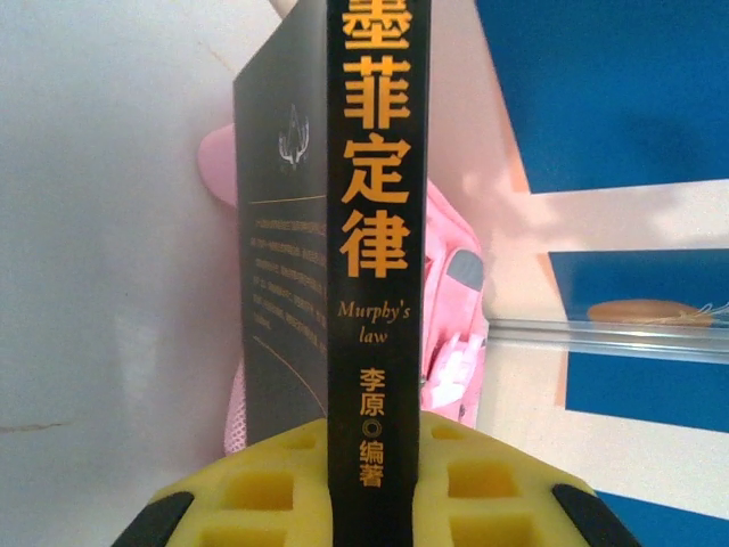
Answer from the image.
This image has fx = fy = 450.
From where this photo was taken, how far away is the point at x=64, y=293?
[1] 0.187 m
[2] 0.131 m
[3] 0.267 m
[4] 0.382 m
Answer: 1
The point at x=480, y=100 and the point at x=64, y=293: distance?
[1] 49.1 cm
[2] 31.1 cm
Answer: 2
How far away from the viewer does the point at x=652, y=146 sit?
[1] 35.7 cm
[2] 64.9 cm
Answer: 1
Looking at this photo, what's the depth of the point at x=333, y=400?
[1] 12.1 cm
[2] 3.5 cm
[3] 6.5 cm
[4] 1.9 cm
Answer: 3
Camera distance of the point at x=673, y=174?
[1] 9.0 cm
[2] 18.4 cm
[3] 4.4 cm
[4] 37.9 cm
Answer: 4
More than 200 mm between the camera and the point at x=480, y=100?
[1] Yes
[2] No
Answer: 1
